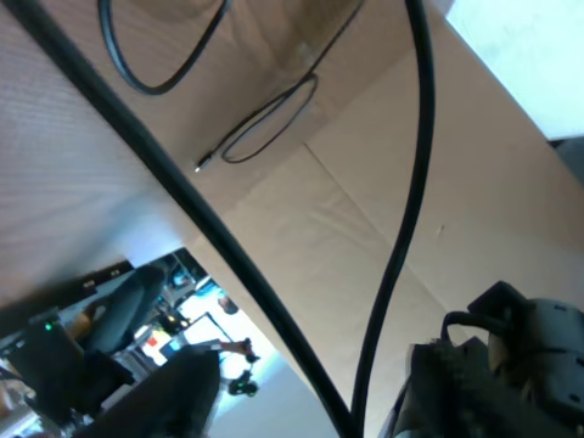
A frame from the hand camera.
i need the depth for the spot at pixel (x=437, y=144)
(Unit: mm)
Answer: 880
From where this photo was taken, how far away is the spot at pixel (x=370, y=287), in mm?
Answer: 938
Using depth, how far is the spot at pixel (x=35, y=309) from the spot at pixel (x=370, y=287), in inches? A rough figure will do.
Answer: 26
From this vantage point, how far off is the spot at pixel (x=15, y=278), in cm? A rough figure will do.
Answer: 39
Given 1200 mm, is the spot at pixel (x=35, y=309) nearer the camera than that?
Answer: yes
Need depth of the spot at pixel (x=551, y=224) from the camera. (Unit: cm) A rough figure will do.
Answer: 85
